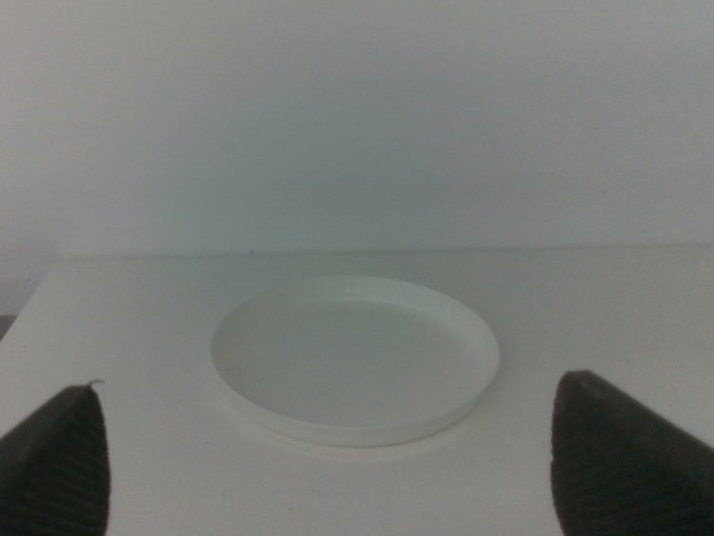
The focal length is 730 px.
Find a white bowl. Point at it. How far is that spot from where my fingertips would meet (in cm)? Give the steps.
Where the fingertips would meet: at (337, 424), depth ≈ 11.9 cm
White bowl: at (353, 357), depth ≈ 48.2 cm
Forward = object depth - fingertip depth = 48.2 - 11.9 = 36.3 cm
Right of the fingertips ≈ 2.2 cm
Down from the fingertips ≈ 4.3 cm
Straight-line distance = √(forward² + right² + down²) = √(36.3² + 2.2² + 4.3²) = 36.6 cm
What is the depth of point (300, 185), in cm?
62.2
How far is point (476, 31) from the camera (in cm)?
57.6
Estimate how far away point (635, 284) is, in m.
0.576
